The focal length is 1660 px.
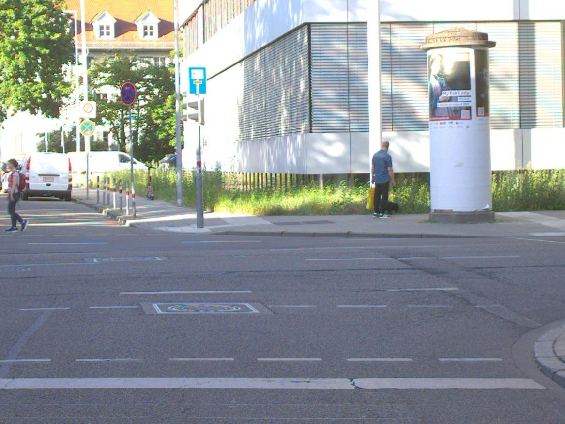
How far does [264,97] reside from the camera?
61.8 metres

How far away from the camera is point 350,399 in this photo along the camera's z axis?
431 inches

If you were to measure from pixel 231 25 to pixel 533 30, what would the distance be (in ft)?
100

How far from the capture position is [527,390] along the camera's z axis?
37.5ft

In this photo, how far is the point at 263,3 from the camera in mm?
62202

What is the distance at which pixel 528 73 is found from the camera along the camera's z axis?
47.7m

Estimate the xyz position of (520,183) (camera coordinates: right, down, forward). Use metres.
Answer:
(5.90, -0.71, 41.16)

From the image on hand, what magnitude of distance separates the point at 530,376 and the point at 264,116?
4991cm

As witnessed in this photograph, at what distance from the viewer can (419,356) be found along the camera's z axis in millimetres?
13256

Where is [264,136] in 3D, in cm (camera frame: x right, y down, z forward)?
(-69, -282, 6241)

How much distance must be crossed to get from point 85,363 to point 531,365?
3.43m

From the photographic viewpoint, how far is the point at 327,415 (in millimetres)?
10330

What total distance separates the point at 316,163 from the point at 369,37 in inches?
154

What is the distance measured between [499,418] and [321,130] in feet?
123

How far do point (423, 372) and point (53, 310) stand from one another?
5548 mm

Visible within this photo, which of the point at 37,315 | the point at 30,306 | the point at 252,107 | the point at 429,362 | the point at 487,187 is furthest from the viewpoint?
the point at 252,107

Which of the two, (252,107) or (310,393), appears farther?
(252,107)

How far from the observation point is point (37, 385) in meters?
11.3

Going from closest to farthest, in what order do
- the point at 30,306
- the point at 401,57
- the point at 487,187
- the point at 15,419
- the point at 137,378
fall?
the point at 15,419, the point at 137,378, the point at 30,306, the point at 487,187, the point at 401,57

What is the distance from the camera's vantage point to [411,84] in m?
47.3

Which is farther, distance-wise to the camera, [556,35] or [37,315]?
[556,35]

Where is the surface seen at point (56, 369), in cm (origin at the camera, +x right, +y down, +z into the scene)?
(-166, 115, 1221)

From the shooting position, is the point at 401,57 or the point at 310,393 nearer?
the point at 310,393
